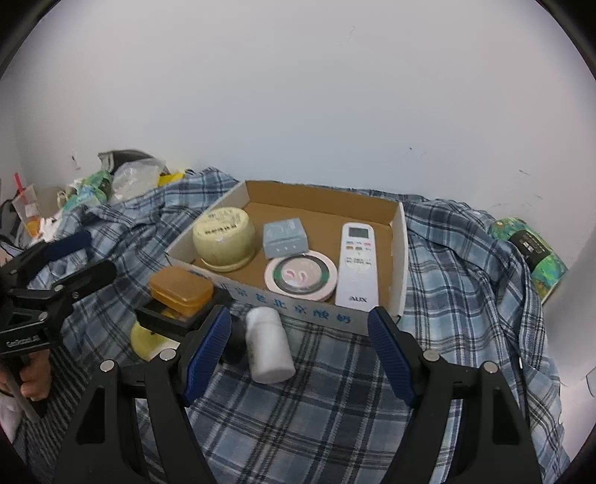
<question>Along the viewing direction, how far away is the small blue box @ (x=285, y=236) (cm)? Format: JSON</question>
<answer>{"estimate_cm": 24.1}</answer>
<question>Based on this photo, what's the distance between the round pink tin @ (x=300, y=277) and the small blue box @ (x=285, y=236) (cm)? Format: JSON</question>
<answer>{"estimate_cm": 4.8}</answer>
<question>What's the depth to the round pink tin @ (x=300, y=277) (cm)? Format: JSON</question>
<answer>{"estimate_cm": 22.1}</answer>
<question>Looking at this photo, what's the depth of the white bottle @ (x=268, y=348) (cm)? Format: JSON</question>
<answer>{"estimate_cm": 15.3}</answer>
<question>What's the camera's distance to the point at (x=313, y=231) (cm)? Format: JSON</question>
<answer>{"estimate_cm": 30.3}</answer>
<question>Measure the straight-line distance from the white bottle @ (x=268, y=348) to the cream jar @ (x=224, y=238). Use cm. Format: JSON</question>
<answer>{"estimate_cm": 12.1}</answer>
